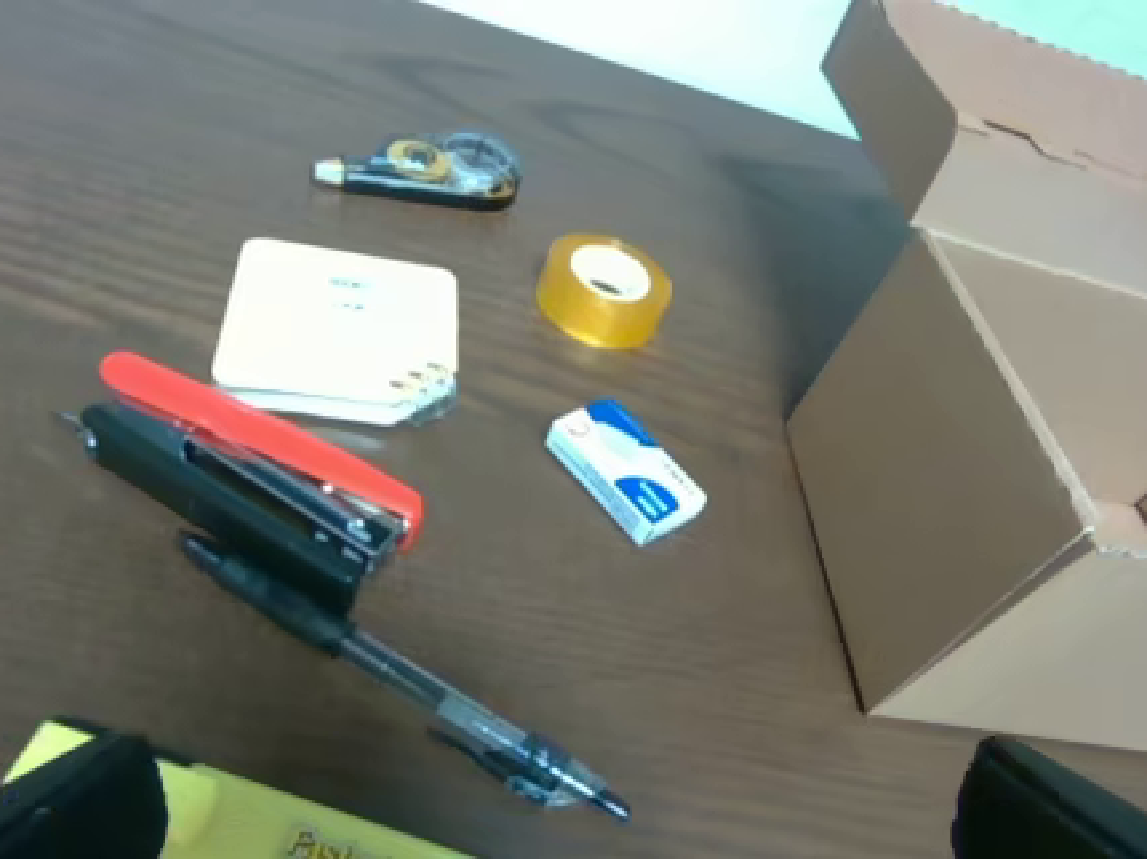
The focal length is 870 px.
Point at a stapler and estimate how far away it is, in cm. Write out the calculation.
Location: (313, 513)
Opposite edges: (102, 379), (386, 558)
Size in the image = sqrt((386 - 102)^2 + (558 - 379)^2) = 336 px
Real size: about 9.7 cm
Distance from the camera = focal length * real size / size in the image = 870 * 9.7 / 336 = 25.1 cm
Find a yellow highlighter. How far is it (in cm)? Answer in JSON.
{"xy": [270, 852], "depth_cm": 18.9}
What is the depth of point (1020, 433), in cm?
23.2
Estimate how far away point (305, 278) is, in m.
0.315
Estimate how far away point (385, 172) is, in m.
0.380
